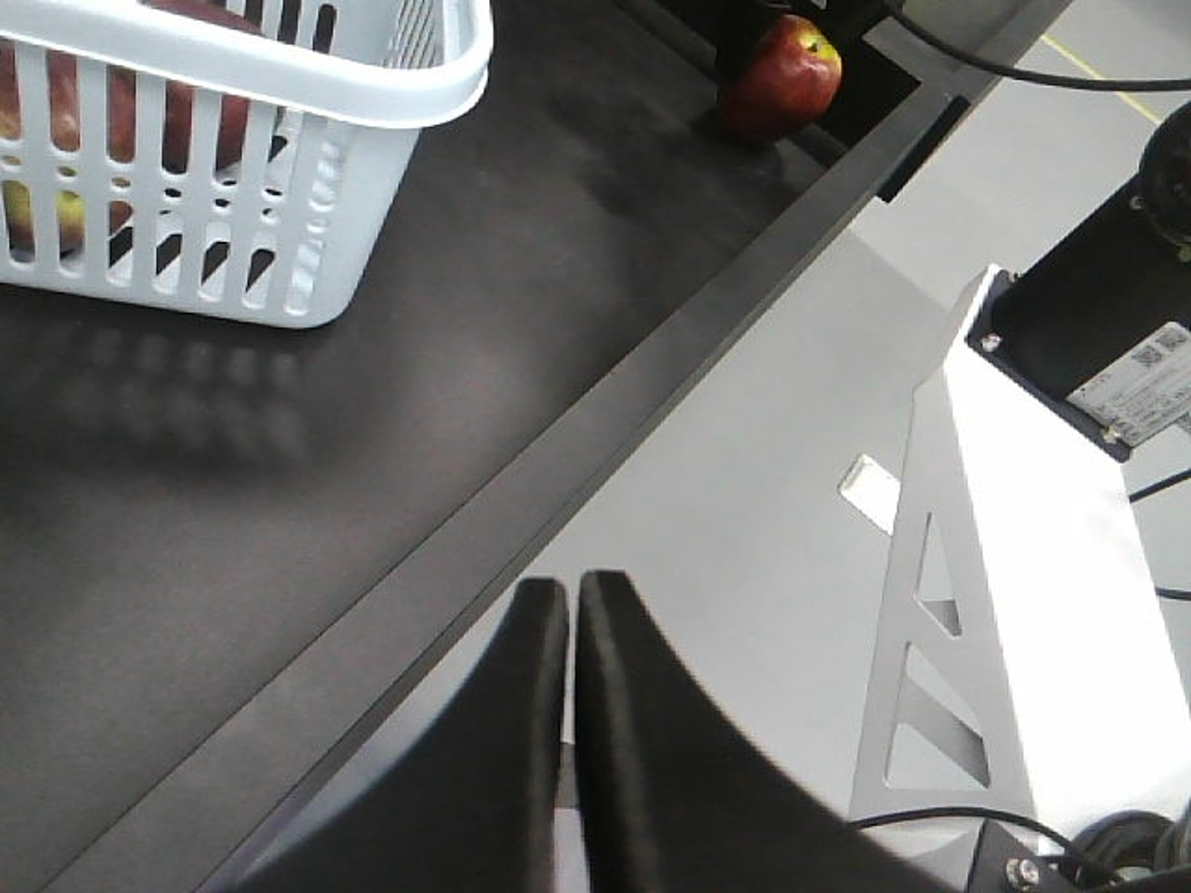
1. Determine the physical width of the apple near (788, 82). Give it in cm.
6 cm
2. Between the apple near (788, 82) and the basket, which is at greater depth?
the apple
